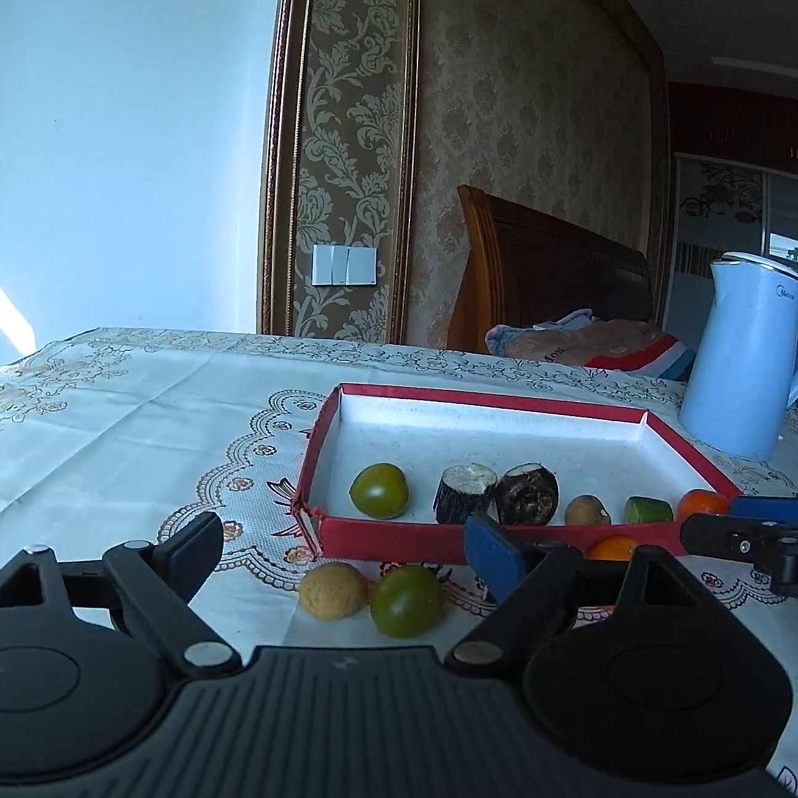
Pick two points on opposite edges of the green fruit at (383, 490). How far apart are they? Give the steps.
Physical size ≈ 3.4 cm
Endpoints: (351, 499), (407, 485)
Size in pixels = √((407 - 351)² + (499 - 485)²) = 58 px
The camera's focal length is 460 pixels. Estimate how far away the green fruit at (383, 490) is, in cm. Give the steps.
Distance from the camera = focal length × physical size / size in pixels = 460 × 3.4 / 58 = 27.0 cm
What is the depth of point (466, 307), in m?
1.281
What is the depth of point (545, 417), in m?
0.397
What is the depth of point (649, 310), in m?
2.264
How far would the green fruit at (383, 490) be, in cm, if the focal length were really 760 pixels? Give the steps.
Distance from the camera = focal length × physical size / size in pixels = 760 × 3.4 / 58 = 44.6 cm
